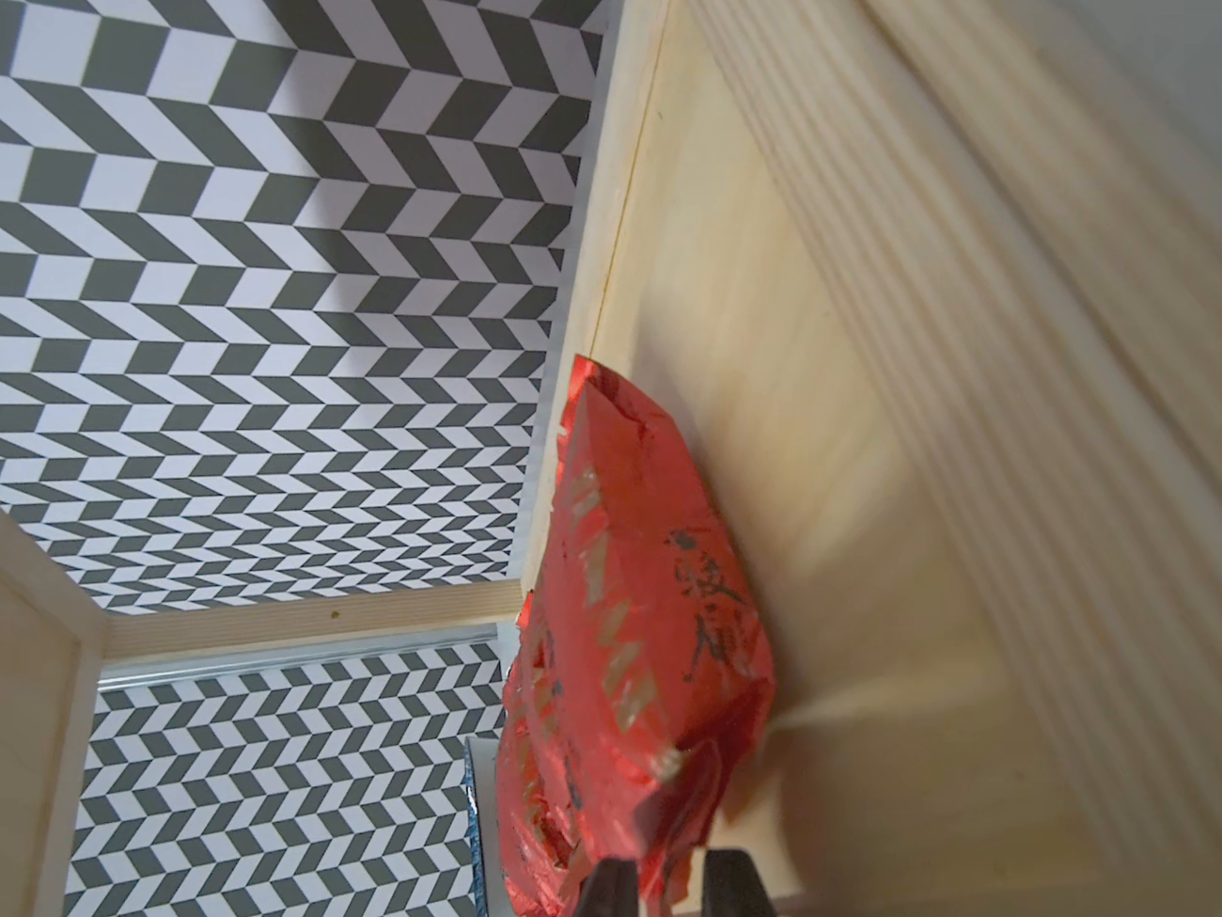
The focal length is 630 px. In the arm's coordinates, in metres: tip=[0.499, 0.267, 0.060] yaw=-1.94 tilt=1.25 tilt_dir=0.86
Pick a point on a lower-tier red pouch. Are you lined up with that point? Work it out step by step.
Lower-tier red pouch: at (639, 625)
Where the gripper would land if lowered straight down: (638, 867)
Error right in the image ≈ -0.008 m
Error up in the image ≈ 0.034 m
Image right, in the arm's axes = (cos(yaw), sin(yaw)) = (cos(-1.94), sin(-1.94)) = (-0.361, -0.933)
Image up, in the arm's axes = (-sin(yaw), cos(yaw)) = (0.933, -0.361)
Move = error right × image right + error up × image up = -0.008 × (-0.361, -0.933) + 0.034 × (0.933, -0.361) = (0.035, -0.005) m
Target = tip + move = (0.499, 0.267) + (0.035, -0.005) = (0.534, 0.262) m
Length of the move = √(0.035² + (-0.005)²) = 0.035 m
Lined up (within 0.02 m)? 0.035 ≥ 0.02, so no
